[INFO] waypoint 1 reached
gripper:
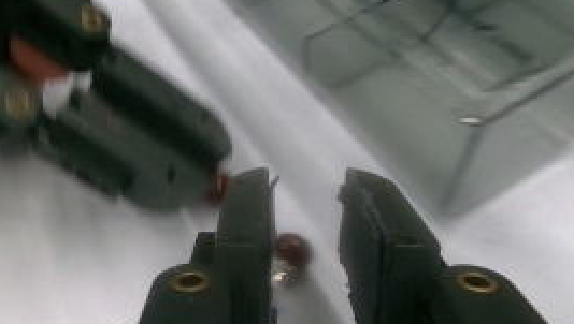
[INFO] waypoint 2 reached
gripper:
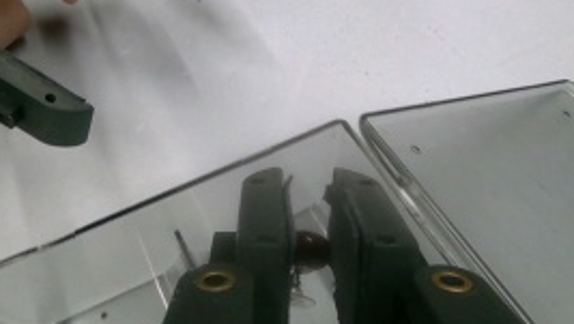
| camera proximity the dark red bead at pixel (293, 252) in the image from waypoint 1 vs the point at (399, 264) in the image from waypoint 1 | point at (399, 264) in the image from waypoint 1 |
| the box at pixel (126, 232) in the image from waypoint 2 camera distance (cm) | 14 |
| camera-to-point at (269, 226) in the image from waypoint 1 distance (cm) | 8 |
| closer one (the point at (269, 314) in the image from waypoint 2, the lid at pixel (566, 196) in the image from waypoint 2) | point at (269, 314) in the image from waypoint 2 |
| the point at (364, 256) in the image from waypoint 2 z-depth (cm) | 7 |
